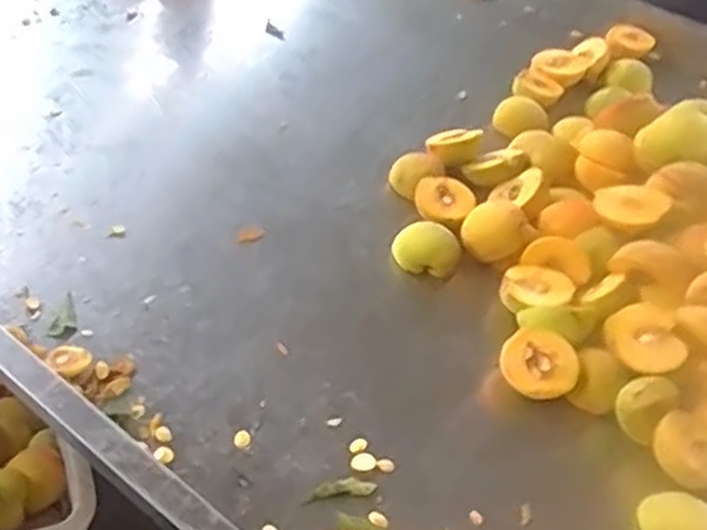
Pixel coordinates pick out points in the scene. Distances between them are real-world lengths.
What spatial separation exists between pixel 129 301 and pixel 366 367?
0.214 metres

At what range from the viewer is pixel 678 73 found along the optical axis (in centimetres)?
123.3

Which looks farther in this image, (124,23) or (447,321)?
(124,23)

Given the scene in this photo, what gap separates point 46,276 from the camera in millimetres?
688

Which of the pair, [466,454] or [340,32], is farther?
[340,32]

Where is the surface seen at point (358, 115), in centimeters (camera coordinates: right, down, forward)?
(0.0, -18.5, 99.9)

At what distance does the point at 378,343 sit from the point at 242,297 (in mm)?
128

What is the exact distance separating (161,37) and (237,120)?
0.210 meters

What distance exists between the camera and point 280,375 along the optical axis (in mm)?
653

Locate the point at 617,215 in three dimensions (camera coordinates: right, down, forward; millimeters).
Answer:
(237, -46, 802)

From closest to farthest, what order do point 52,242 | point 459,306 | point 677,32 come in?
point 52,242 → point 459,306 → point 677,32

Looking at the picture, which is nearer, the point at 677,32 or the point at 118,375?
the point at 118,375

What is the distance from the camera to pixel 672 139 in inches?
33.72

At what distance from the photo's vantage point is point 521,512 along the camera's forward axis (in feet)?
2.014

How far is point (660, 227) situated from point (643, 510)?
293mm

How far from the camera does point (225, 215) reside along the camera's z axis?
0.794m

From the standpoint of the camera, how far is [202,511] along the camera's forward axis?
0.487 m

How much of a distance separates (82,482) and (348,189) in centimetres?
41.4

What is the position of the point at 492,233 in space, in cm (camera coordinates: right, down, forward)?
(12.9, -3.1, 81.7)

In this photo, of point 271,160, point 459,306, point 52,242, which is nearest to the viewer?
point 52,242

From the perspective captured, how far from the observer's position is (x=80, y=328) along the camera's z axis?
638 millimetres

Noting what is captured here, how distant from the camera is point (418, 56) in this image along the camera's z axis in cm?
111.9

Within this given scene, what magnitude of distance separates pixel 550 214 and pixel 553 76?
33.2 cm
